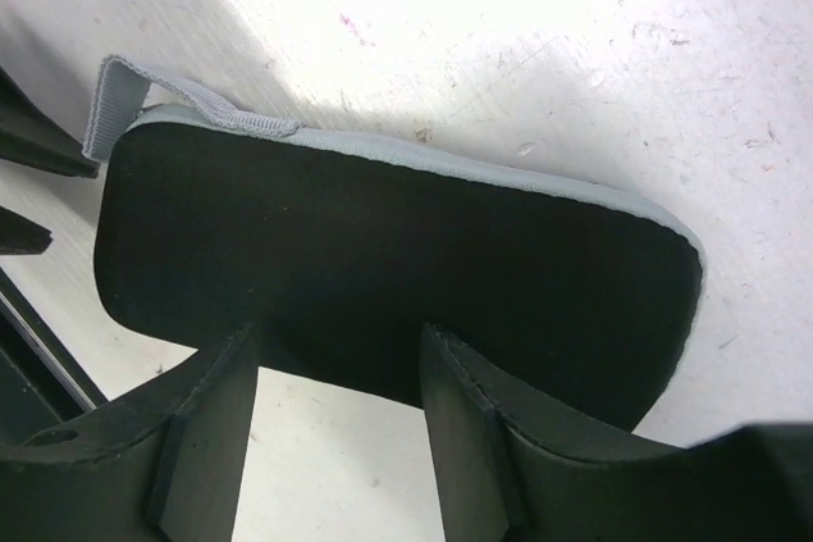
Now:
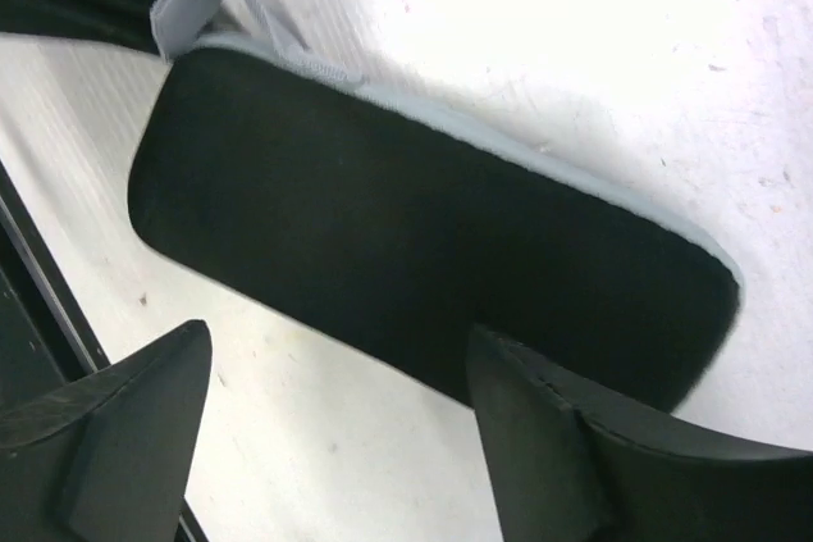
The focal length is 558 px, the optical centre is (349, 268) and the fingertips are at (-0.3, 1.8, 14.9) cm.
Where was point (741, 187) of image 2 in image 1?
[728, 153]
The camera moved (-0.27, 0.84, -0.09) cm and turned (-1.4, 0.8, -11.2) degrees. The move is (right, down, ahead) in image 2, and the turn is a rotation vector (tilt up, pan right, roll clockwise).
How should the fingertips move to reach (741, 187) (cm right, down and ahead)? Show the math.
Same point in image 1: (728, 153)
Lens distortion: small
With the camera's turn undone = (728, 153) rotated by (1.4, -0.8, 11.2) degrees = (734, 215)
Parallax in y = 215 − 187 = 28 px
Pixels from centre = 215 − 268 = -53 px
Depth = (focal length × move down − pixels from centre × move ahead) ÷ parallax = (558 × 0.84 − (-53) × (-0.09)) ÷ 28 = (468.72 − 4.77) ÷ 28 = 463.95 ÷ 28 = 16.6 cm
Right of the camera ≈ 11.9 cm
Down from the camera ≈ -2.4 cm
Offset = (right, down, depth) − fingertips = (11.9, -2.4, 16.6) − (-0.3, 1.8, 14.9) = (12.2, -4.2, 1.7) cm
Between the fingers? no
